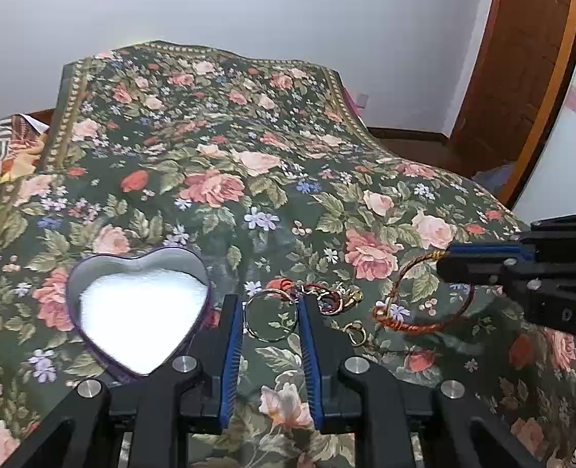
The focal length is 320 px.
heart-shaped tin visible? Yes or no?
Yes.
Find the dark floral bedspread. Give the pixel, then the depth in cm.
(220, 182), 29.6 centimeters
